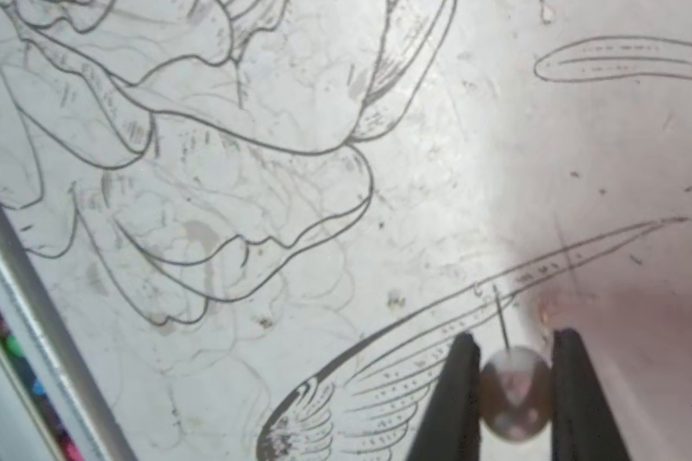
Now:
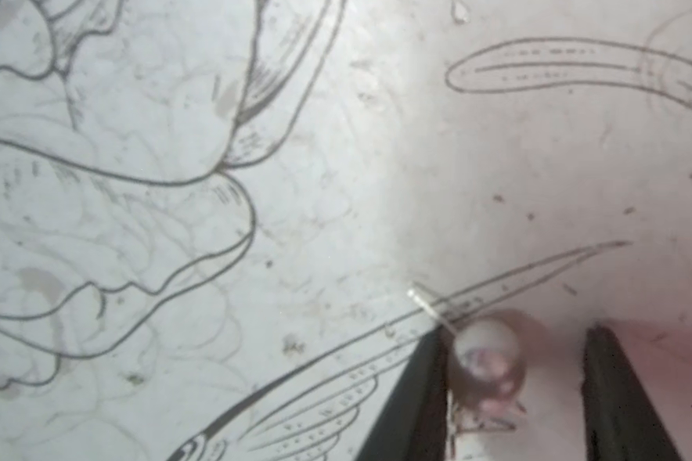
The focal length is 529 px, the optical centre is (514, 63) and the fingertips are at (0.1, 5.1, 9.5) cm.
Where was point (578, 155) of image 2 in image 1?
[644, 138]
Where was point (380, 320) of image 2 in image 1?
[470, 280]
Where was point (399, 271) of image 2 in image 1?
[489, 236]
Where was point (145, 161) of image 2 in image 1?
[291, 134]
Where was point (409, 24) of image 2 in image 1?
[506, 24]
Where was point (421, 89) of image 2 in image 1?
[513, 78]
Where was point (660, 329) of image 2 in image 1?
out of view
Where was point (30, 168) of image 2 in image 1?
[203, 137]
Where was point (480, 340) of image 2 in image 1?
[555, 305]
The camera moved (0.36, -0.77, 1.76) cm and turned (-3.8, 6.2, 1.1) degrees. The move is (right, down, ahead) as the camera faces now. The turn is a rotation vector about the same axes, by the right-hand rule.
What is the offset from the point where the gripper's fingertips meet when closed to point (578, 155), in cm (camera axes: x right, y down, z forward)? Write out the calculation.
Same point in image 1: (644, 138)
Lens distortion: small
Corrected for the turn = (644, 138) rotated by (3.8, -6.2, -1.1) degrees = (585, 99)
Disparity in y = 99 - 155 = -56 px
Pixels from centre = 99 - 63 = 36 px
Depth = (focal length * move down - pixels from centre * move ahead) / disparity = (529 * (-0.77) - 36 * 1.76) / (-56) = (-407.33 - 63.36) / (-56) = -470.69 / (-56) = 8.4 cm
Right of the camera = (x - centre x) * depth / focal length = (578 - 514) * 8.4 / 529 = 1.0 cm
Down from the camera = (y - centre y) * depth / focal length = (155 - 63) * 8.4 / 529 = 1.5 cm
From the fingertips = (right, down, depth) - fingertips = (1.0, 1.5, 8.4) - (0.1, 5.1, 9.5) = (0.9, -3.6, -1.1) cm
Would closing now pinch that exact spot? no
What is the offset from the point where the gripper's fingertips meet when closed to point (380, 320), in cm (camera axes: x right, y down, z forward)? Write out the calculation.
Same point in image 1: (470, 280)
Lens distortion: small
Corrected for the turn = (470, 280) rotated by (3.8, -6.2, -1.1) degrees = (417, 244)
Disparity in y = 244 - 320 = -76 px
Pixels from centre = 244 - 63 = 181 px
Depth = (focal length * move down - pixels from centre * move ahead) / disparity = (529 * (-0.77) - 181 * 1.76) / (-76) = (-407.33 - 318.56) / (-76) = -725.89 / (-76) = 9.6 cm
Right of the camera ≈ -2.4 cm
Down from the camera ≈ 4.3 cm
From the fingertips = (right, down, depth) - fingertips = (-2.4, 4.3, 9.6) - (0.1, 5.1, 9.5) = (-2.5, -0.8, 0.1) cm
Would closing now pinch that exact spot? maybe
